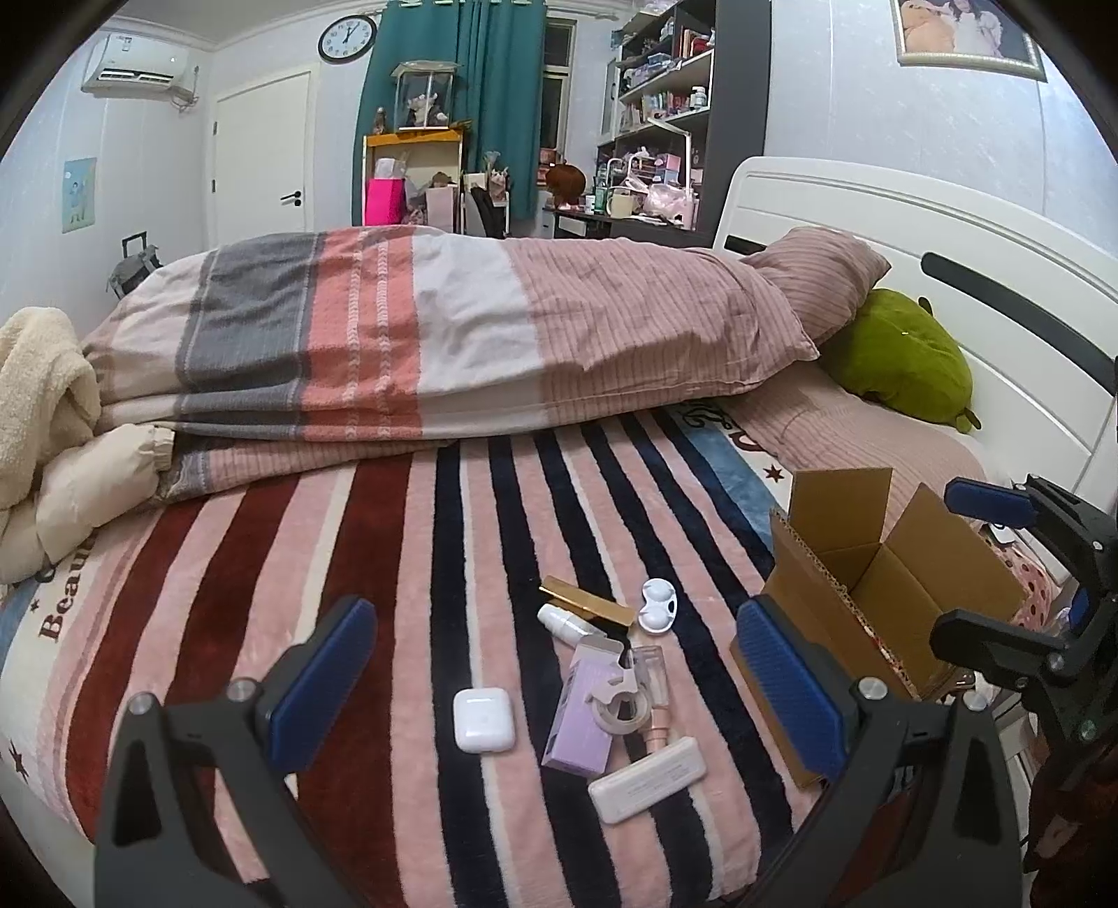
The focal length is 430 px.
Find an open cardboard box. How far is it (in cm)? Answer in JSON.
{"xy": [881, 594], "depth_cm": 30.2}
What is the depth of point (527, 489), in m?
0.52
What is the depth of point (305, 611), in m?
0.33
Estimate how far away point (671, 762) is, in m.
0.24
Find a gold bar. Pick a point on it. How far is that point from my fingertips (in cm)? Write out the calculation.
Where the fingertips would meet: pixel (555, 584), depth ≈ 13.1 cm
Gold bar: pixel (587, 601), depth ≈ 36.5 cm
Ahead = object depth − fingertip depth = 36.5 − 13.1 = 23.4 cm
Right of the fingertips ≈ 2.8 cm
Down from the fingertips ≈ 7.8 cm
Distance = √(ahead² + right² + down²) = √(23.4² + 2.8² + 7.8²) = 24.8 cm
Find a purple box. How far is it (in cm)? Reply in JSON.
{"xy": [581, 713], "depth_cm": 26.6}
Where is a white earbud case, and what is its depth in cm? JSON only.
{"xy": [484, 720], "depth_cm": 26.7}
